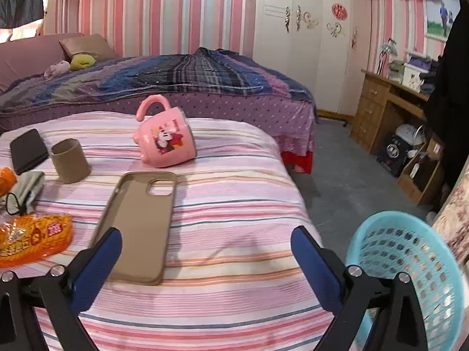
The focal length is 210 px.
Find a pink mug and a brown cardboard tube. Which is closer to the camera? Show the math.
Pink mug: at (166, 143), depth ≈ 25.5 cm
Brown cardboard tube: at (69, 159), depth ≈ 23.0 cm
Compare the depths: 23.0 < 25.5
Answer: brown cardboard tube
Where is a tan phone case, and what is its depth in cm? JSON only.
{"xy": [142, 215], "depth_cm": 20.8}
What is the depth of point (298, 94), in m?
0.79
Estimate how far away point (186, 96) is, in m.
0.79
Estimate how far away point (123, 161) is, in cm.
29.4
